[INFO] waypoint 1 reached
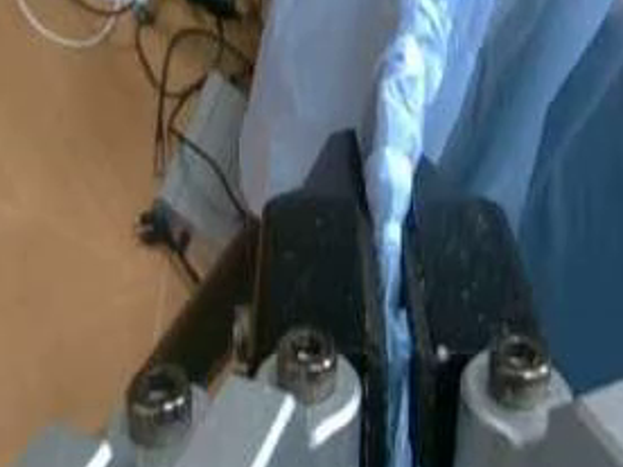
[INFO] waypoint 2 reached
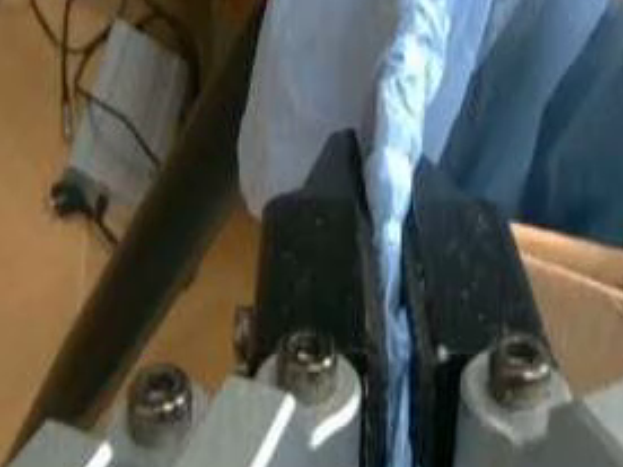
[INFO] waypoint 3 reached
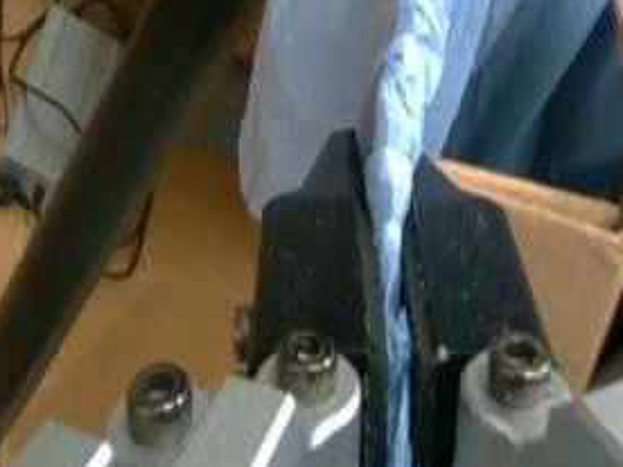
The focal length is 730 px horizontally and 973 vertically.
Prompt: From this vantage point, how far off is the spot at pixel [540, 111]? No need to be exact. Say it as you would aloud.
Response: Twenty-two centimetres.

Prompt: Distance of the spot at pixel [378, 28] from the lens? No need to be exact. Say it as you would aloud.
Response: Fifteen centimetres.

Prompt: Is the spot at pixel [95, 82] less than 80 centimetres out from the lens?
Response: No.

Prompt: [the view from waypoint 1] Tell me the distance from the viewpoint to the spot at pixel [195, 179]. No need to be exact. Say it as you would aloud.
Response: One hundred twelve centimetres.

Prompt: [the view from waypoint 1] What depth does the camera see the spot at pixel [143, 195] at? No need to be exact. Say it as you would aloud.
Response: One hundred eleven centimetres.

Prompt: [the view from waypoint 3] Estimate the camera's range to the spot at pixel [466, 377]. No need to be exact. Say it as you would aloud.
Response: Nine centimetres.

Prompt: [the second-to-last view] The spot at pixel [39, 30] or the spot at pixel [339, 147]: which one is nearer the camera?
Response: The spot at pixel [339, 147].

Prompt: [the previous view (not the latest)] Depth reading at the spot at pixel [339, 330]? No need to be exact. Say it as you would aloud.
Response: Nine centimetres.

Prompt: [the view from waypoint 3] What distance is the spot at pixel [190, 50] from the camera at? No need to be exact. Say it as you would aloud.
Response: Thirty-five centimetres.

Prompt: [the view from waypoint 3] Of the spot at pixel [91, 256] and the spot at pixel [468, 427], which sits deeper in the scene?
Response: The spot at pixel [91, 256].

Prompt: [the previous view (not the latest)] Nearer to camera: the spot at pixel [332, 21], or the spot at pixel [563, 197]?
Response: The spot at pixel [332, 21].

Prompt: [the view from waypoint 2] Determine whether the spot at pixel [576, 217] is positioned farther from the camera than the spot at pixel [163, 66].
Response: No.

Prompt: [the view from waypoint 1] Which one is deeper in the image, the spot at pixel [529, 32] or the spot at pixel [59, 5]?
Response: The spot at pixel [59, 5].

